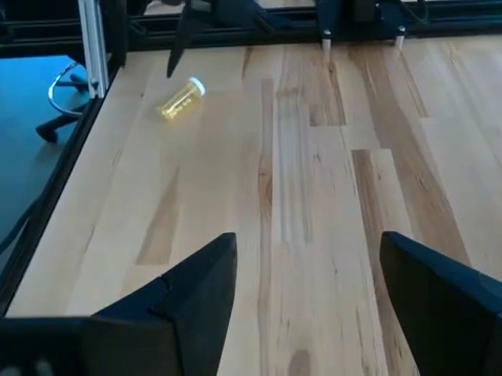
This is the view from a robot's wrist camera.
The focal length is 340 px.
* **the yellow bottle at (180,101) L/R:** Left
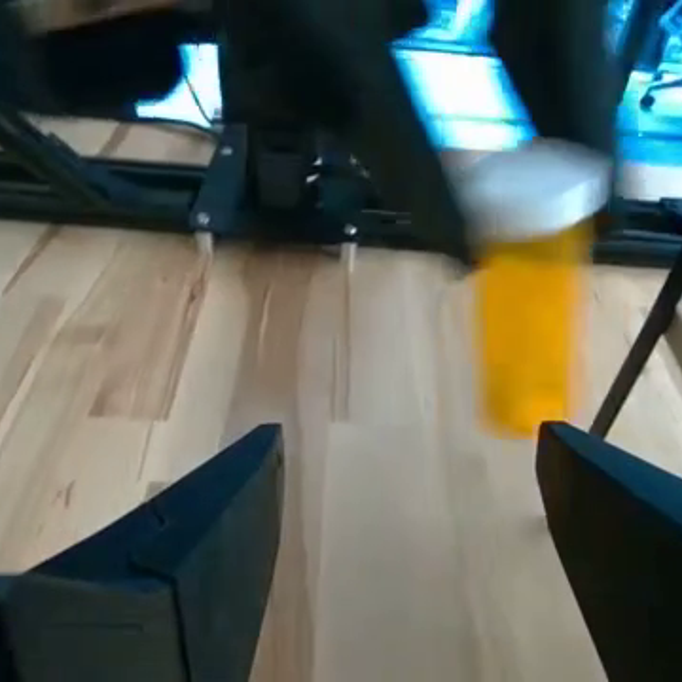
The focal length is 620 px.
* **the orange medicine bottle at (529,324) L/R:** Right
